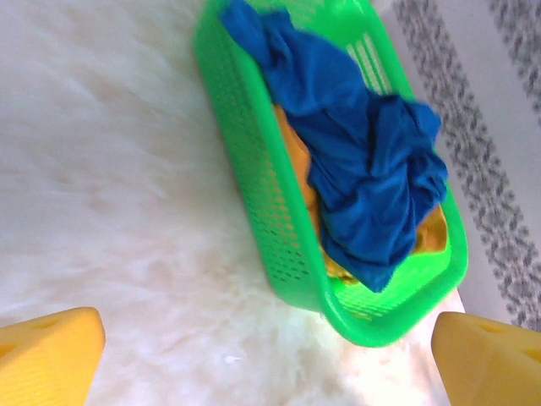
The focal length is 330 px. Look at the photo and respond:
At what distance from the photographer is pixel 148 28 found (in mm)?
315

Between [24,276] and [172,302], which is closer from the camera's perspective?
[24,276]

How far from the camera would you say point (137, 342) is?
0.23 metres

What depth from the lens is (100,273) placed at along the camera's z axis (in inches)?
8.98

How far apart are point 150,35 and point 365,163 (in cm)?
23.4

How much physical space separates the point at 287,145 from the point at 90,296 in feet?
0.58

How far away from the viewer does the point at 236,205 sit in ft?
1.04

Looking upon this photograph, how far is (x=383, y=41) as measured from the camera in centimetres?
41.3

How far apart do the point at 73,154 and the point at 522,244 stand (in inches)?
24.84

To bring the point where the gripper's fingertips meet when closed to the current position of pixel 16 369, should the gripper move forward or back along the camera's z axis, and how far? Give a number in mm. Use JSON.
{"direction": "back", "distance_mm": 30}

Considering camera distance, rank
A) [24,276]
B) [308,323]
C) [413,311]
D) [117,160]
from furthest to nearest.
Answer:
[308,323], [413,311], [117,160], [24,276]

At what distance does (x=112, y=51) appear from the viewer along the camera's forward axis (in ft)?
0.93

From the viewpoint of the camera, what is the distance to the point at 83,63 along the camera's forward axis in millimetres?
265

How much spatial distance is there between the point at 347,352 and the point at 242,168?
22.2 cm

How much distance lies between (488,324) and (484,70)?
61.4cm

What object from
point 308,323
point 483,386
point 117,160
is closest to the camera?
point 483,386

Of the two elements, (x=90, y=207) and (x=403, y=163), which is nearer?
(x=90, y=207)

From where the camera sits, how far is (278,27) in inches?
9.97

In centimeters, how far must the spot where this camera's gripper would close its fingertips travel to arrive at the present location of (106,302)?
17.4

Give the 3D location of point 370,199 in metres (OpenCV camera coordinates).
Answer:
(0.089, -0.006, 0.281)

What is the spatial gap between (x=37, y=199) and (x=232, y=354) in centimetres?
18.4

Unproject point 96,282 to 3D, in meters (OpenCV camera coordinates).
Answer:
(-0.115, 0.053, 0.225)

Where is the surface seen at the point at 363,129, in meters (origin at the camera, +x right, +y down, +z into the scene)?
(0.082, -0.064, 0.278)

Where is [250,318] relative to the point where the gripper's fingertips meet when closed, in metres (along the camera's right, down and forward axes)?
(-0.013, 0.064, 0.196)

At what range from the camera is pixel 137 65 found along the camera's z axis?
0.971ft

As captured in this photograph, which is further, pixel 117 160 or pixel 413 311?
pixel 413 311

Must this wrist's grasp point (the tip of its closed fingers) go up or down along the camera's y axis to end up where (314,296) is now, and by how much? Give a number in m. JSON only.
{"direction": "down", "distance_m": 0.030}
